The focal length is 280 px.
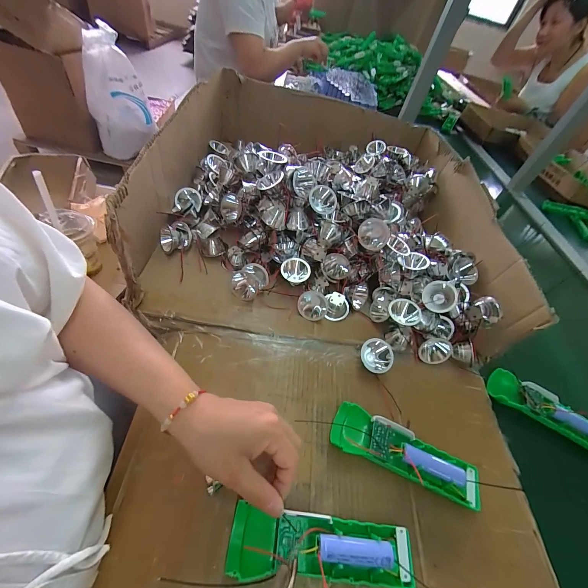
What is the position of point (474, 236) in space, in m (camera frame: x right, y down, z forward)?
(0.284, -0.090, 0.443)

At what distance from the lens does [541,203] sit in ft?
2.334

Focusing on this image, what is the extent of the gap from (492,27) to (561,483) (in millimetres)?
1815

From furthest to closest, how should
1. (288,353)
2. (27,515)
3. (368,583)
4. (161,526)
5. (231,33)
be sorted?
(231,33) → (288,353) → (161,526) → (368,583) → (27,515)

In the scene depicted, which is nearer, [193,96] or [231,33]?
[193,96]

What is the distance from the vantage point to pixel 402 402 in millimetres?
353

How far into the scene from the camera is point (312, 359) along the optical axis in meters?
0.373

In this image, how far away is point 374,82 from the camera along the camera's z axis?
94.3 centimetres

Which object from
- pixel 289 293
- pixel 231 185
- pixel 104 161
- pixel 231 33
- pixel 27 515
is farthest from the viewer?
pixel 104 161

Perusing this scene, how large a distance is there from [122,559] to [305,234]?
0.400m

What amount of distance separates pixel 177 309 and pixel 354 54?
1070 millimetres

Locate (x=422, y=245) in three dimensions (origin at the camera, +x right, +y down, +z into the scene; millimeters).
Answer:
(211, -80, 463)

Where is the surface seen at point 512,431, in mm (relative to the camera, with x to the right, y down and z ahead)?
(303, 191, 391)

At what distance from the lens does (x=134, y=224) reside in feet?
1.148

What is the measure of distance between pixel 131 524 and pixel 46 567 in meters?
0.108

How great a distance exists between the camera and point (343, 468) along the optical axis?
0.301m

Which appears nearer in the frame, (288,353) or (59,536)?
(59,536)

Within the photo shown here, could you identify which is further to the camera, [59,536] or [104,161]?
[104,161]

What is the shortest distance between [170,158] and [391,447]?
1.524ft

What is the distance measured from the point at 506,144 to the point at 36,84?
1.571 metres

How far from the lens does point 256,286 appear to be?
40.9 centimetres

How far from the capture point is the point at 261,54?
2.256 ft

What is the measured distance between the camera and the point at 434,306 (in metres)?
0.388
